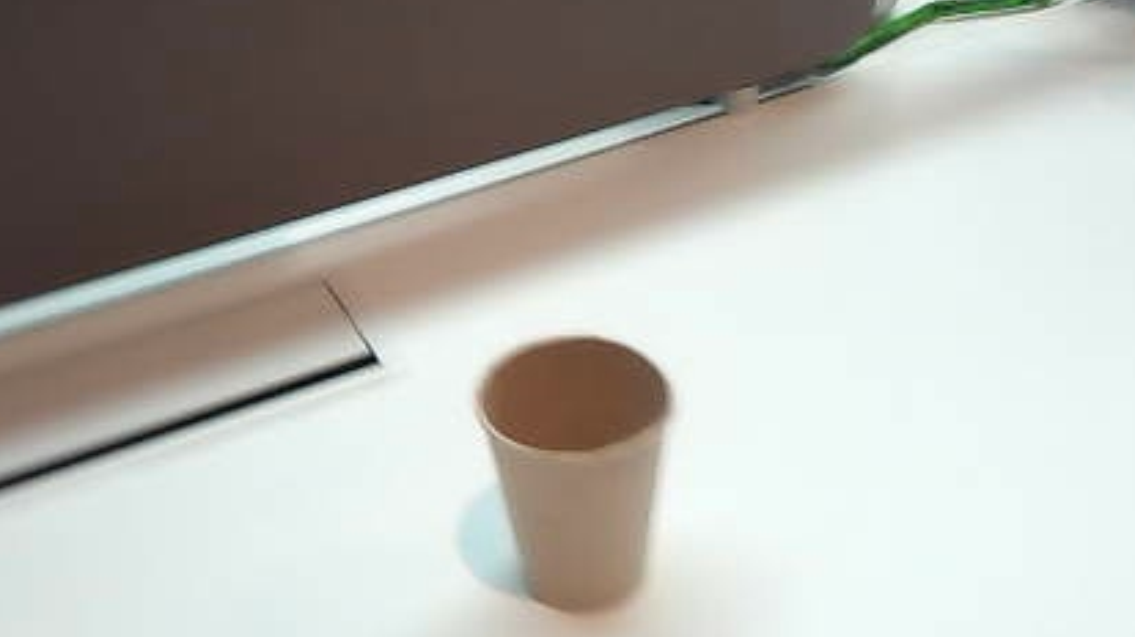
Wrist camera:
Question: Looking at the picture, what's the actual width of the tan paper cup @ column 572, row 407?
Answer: 5.8 cm.

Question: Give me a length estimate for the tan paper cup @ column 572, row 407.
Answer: 10.8 cm.

